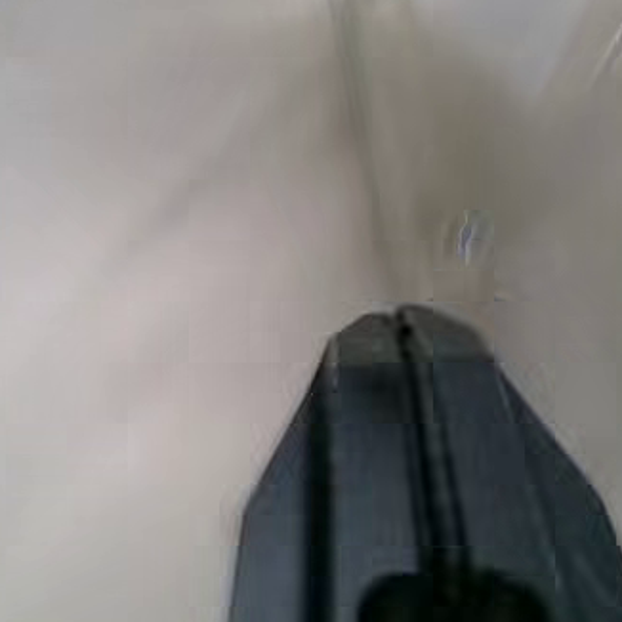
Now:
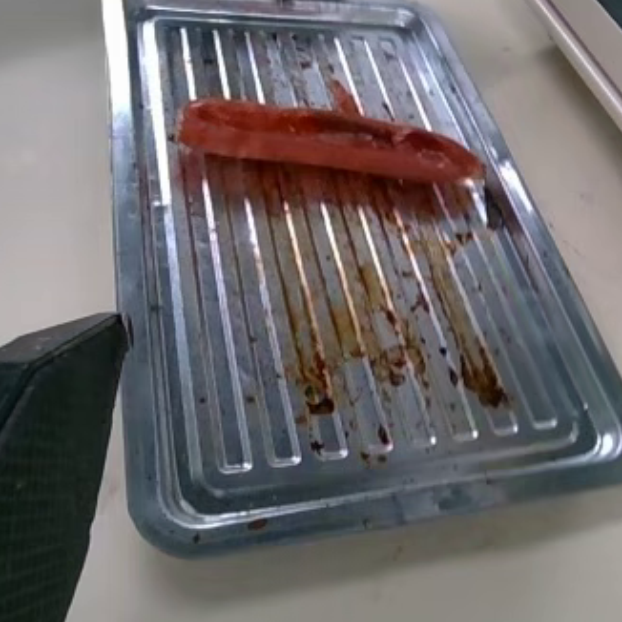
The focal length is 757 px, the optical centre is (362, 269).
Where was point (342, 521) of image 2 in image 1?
hidden
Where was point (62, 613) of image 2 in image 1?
on the gripper
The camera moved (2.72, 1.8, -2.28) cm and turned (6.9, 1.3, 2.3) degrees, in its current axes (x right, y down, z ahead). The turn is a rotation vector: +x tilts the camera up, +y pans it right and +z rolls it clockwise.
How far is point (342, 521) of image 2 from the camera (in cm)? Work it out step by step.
In image 1: hidden, so can't triangulate
Estimated depth: about 18.4 cm
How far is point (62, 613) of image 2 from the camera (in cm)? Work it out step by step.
In image 1: it moves with the camera, so can't triangulate
Estimated depth: about 7.6 cm
